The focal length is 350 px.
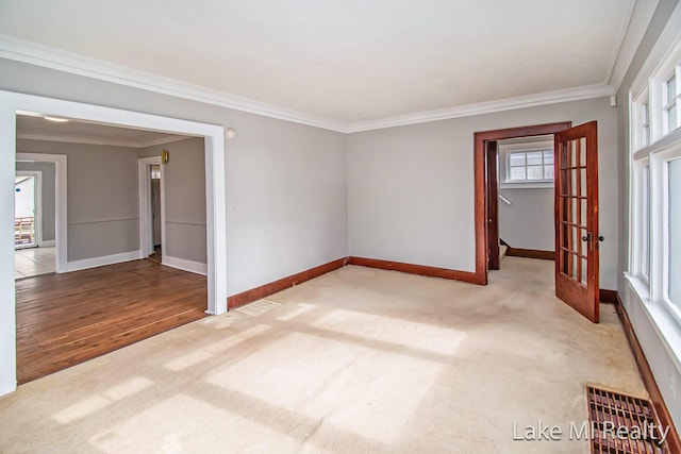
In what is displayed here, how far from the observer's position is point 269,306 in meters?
4.06

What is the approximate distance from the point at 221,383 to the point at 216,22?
2414 millimetres

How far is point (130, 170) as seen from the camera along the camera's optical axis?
7.00 meters

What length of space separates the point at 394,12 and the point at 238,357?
8.95ft

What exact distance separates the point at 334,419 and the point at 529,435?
1059 mm

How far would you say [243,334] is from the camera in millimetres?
3271

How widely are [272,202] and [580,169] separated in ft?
11.6

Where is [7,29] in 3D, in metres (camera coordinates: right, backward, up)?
(-2.15, -2.26, 1.28)

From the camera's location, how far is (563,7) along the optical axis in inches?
85.1

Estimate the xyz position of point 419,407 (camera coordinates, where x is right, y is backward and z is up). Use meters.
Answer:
(0.48, -2.13, -1.10)

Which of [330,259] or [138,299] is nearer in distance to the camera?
[138,299]

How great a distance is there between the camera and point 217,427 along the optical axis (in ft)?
6.48

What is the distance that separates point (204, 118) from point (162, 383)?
2.56m

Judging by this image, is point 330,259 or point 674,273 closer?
point 674,273

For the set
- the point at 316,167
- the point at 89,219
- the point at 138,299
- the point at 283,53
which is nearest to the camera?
the point at 283,53

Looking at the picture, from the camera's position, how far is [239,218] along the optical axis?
412cm

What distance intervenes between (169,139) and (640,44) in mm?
6408

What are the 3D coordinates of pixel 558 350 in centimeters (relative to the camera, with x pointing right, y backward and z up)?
(177, -284, -100)

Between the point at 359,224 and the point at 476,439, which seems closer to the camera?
the point at 476,439

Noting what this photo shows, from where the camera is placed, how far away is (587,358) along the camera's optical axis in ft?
8.81

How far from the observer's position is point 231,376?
2.52 metres

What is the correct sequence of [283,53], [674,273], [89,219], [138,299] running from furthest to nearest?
[89,219]
[138,299]
[283,53]
[674,273]

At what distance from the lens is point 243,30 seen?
7.73 feet
